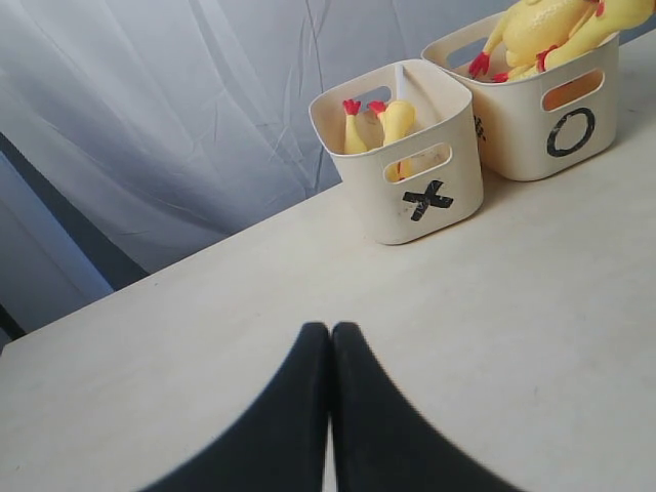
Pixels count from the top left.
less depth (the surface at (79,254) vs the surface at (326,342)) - The surface at (326,342).
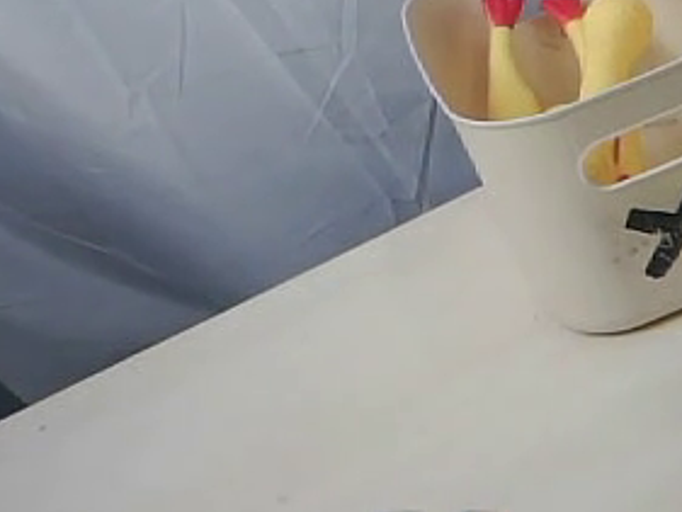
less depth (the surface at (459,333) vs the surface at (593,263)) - The surface at (593,263).
